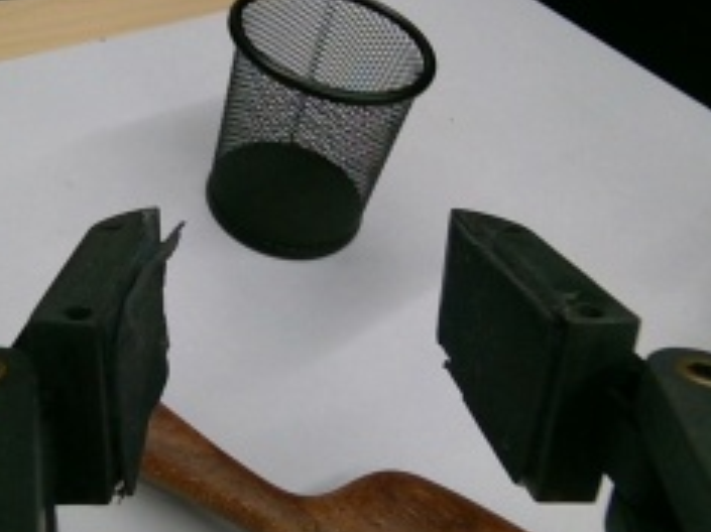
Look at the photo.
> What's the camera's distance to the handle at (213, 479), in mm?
around 213 millimetres
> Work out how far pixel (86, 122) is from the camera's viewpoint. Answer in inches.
around 13.5 inches
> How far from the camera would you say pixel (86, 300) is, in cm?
around 7.7 centimetres
